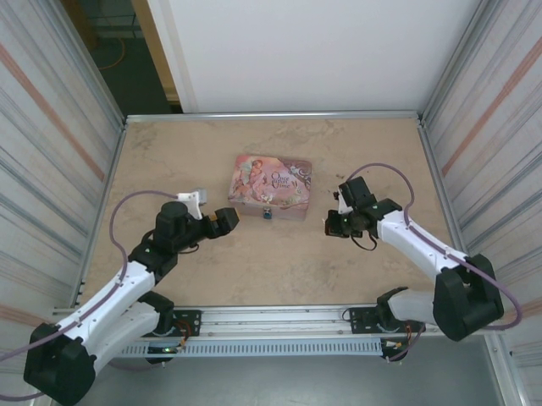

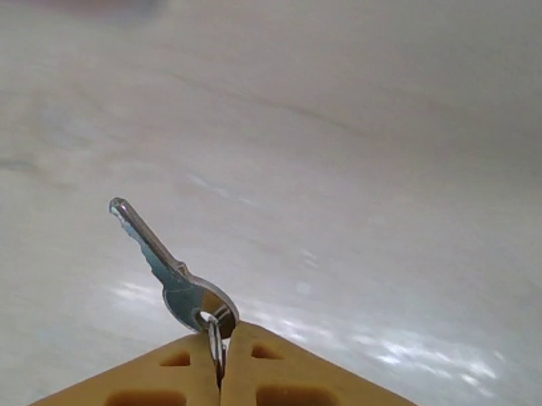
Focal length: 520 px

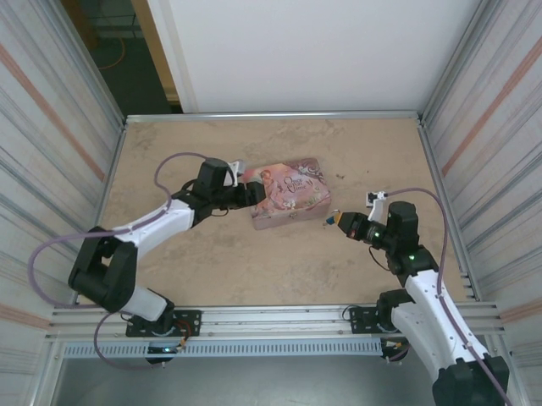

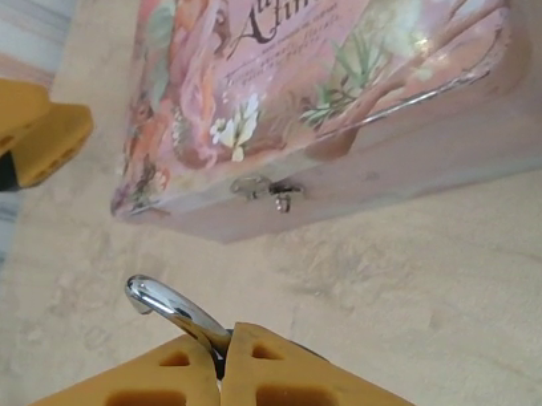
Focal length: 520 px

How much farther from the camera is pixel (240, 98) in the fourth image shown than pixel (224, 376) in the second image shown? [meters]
0.171
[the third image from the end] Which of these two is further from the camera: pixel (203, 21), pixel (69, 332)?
pixel (69, 332)
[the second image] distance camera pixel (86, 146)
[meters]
0.181
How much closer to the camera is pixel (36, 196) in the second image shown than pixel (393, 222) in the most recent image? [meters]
0.079
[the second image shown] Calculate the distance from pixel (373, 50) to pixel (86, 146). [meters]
0.103
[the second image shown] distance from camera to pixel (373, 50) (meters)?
0.146
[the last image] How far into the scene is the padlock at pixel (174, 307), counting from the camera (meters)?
0.088
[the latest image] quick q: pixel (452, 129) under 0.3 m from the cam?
Yes.
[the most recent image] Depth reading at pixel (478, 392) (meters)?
0.224
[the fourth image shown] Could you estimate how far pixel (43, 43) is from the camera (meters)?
0.822
